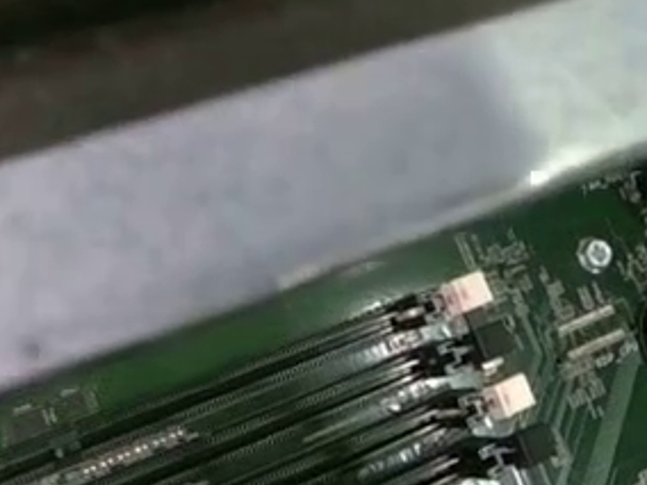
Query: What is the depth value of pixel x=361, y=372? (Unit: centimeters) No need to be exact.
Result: 18
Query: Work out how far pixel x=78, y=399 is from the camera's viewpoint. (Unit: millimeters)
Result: 167
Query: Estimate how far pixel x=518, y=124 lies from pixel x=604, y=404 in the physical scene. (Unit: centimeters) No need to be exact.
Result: 18
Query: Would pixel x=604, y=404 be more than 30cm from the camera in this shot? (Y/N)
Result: N
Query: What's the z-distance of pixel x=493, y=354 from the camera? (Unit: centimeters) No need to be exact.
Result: 17
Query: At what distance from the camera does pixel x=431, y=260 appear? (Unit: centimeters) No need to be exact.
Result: 19
